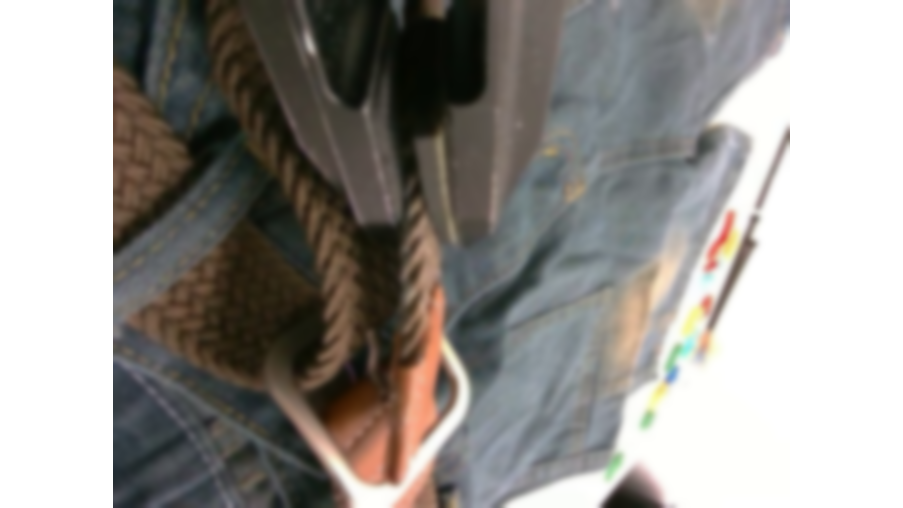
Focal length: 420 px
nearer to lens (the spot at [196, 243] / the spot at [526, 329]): the spot at [196, 243]
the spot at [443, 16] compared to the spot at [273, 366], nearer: the spot at [443, 16]
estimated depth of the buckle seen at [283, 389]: 9.2 cm
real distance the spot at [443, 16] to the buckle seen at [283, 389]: 8.2 cm
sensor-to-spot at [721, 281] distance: 63.8 cm
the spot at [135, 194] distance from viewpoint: 7.3 cm
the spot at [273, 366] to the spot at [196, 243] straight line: 3.1 cm
